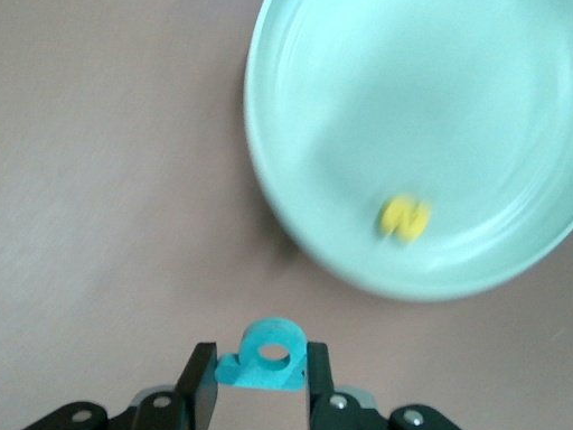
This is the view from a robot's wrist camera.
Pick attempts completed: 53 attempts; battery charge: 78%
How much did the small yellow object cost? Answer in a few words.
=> Can't tell from the photo
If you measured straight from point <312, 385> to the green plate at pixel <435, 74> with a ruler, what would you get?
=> about 171 mm
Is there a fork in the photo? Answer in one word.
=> No
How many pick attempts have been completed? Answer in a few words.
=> 53 attempts
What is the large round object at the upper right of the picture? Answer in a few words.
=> A pale turquoise plate
